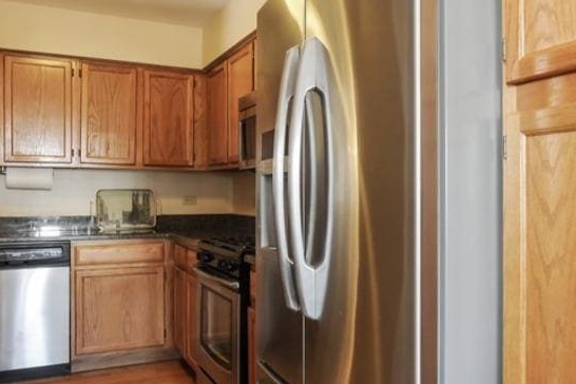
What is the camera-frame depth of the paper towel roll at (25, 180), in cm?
377.3
